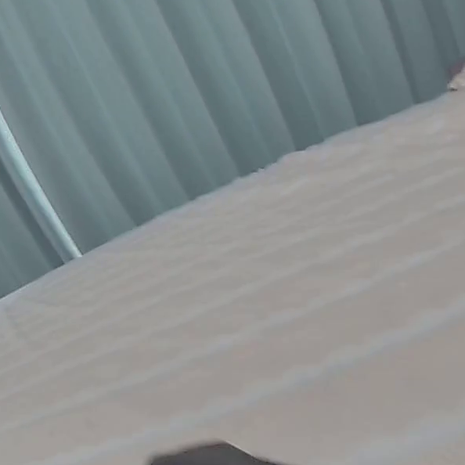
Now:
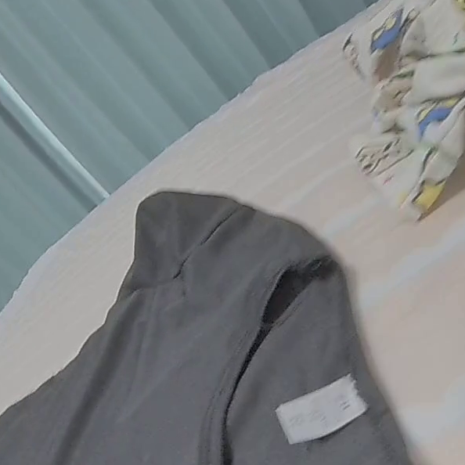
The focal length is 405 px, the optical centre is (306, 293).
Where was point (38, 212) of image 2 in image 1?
out of view
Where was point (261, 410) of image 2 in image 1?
out of view
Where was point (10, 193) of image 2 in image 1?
out of view
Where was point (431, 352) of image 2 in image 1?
out of view
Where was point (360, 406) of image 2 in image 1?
out of view
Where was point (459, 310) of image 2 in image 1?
out of view
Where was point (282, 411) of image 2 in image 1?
out of view
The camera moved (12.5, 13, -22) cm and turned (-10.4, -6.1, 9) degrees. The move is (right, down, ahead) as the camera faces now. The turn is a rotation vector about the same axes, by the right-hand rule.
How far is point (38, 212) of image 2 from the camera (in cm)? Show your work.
Match in image 1: out of view, so can't triangulate
Depth ≈ 157.5 cm
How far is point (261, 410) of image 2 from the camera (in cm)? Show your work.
Match in image 1: out of view, so can't triangulate
Depth ≈ 18.0 cm
